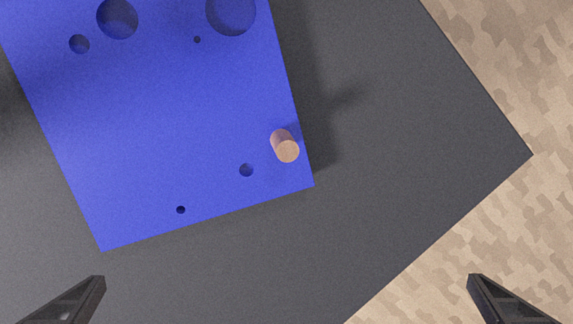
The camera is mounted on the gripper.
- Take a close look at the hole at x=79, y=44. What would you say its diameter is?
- 1.3 centimeters
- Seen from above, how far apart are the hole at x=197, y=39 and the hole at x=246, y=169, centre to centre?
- 9.8 centimeters
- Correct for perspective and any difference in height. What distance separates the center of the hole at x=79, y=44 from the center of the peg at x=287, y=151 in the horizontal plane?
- 14.6 centimeters
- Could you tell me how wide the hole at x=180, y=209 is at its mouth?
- 0.7 centimeters
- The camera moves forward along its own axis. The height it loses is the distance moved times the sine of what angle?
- 68°
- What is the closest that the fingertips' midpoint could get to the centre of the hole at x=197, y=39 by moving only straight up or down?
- 5.7 centimeters
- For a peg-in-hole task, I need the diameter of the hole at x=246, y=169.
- 1.1 centimeters
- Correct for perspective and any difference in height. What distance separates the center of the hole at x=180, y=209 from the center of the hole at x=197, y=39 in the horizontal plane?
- 12.4 centimeters
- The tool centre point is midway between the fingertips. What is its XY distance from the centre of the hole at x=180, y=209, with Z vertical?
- 8.2 centimeters
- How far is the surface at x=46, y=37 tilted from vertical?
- 90°
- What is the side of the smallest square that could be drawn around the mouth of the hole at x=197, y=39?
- 0.5 centimeters
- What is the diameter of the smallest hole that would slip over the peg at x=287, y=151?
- 1.6 centimeters
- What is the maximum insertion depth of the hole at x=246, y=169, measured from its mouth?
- 0.6 centimeters
